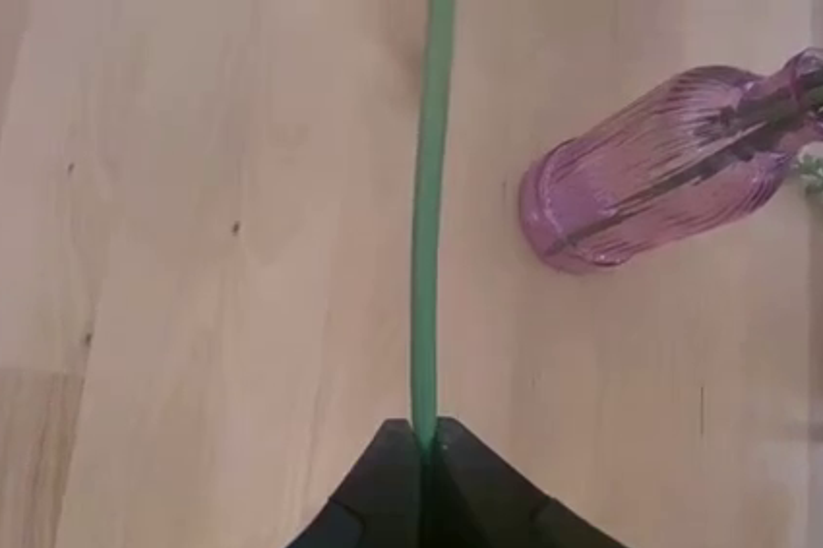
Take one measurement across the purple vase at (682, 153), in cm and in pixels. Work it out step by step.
Actual span ≈ 5.8 cm
Endpoints: (651, 91), (718, 224)
Apparent span = √((718 - 651)² + (224 - 91)²) = 149 px
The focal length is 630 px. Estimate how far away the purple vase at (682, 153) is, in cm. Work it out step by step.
Distance from the camera = focal length · actual span / apparent span = 630 · 5.8 / 149 = 24.5 cm
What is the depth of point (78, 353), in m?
0.241
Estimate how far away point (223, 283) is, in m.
0.261
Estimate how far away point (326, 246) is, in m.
0.276
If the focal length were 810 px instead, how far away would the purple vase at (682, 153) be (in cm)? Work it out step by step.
Distance from the camera = focal length · actual span / apparent span = 810 · 5.8 / 149 = 31.5 cm
